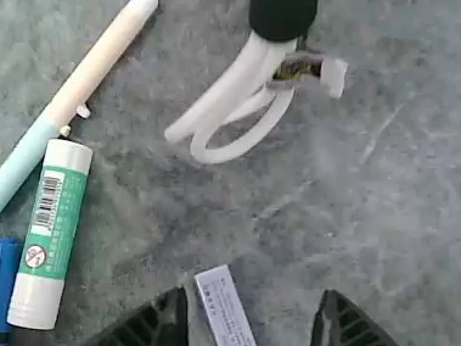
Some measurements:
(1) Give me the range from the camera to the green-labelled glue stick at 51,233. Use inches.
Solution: 9.6 in.
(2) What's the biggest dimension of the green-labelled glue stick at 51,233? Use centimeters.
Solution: 8.5 cm.
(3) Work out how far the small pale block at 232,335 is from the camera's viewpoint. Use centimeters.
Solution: 25.1 cm.
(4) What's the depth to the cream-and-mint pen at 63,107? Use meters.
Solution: 0.264 m.
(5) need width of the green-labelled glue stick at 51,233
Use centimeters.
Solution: 2.0 cm.
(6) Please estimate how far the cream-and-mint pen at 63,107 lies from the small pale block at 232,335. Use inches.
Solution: 5.3 in.
